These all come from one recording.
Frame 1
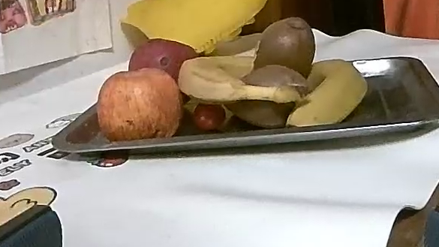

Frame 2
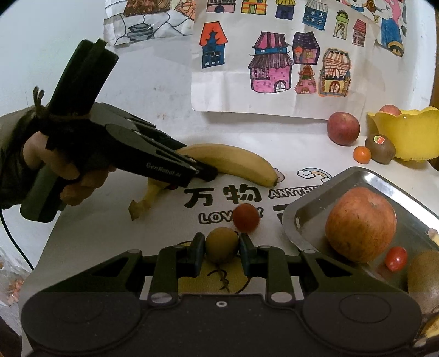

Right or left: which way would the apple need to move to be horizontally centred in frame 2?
left
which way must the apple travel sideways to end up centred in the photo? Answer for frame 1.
right
